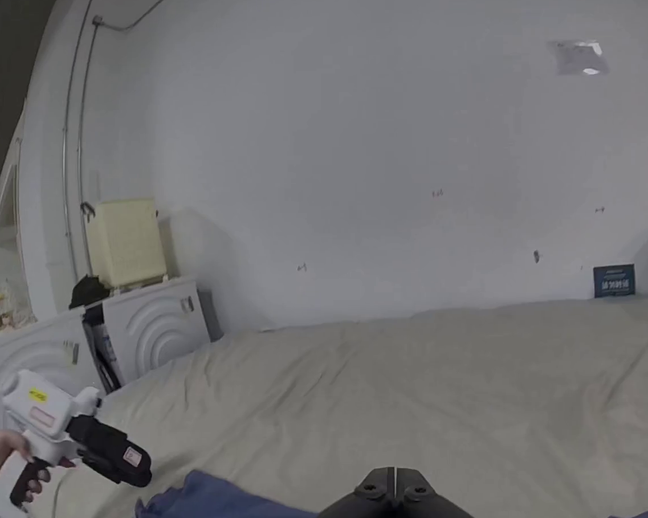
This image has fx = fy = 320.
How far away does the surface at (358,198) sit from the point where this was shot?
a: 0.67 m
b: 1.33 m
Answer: b
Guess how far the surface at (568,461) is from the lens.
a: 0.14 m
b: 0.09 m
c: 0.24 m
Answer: c
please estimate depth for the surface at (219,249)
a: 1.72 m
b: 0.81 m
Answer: a
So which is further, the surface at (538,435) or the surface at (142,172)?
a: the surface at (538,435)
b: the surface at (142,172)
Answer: b
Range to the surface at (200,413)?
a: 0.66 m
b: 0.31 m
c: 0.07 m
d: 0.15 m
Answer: a
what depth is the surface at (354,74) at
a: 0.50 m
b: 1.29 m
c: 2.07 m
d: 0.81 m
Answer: b
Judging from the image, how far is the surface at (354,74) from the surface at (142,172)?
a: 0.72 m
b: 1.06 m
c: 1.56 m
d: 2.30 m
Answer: c
